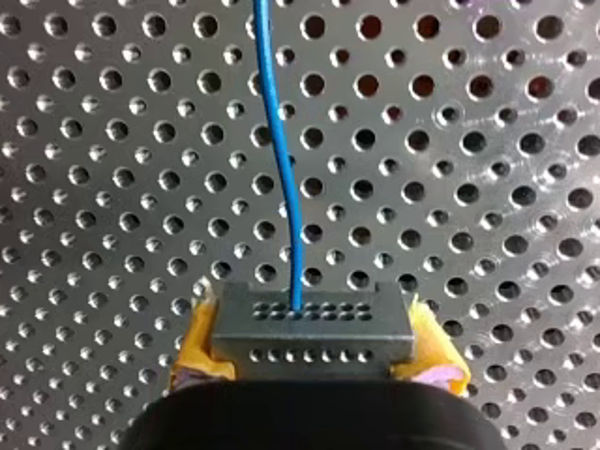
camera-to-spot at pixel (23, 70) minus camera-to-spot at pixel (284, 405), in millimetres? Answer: Approx. 152 millimetres.
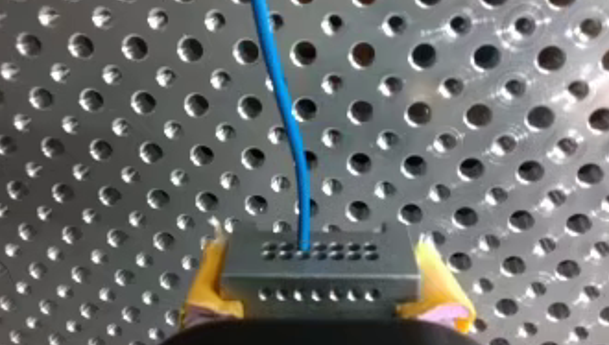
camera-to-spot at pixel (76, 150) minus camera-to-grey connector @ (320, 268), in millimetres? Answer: Approx. 106 millimetres.
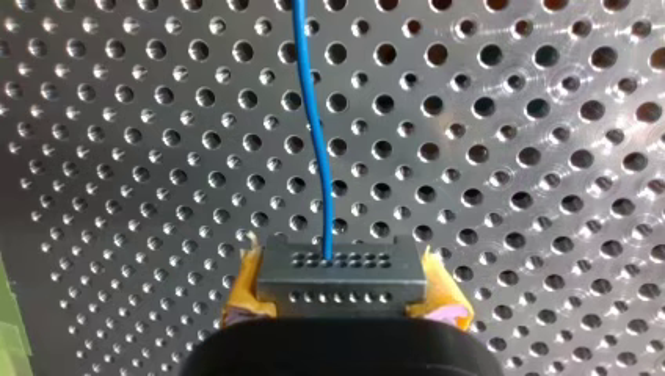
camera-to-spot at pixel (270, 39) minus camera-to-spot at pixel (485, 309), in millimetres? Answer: Approx. -36 millimetres.
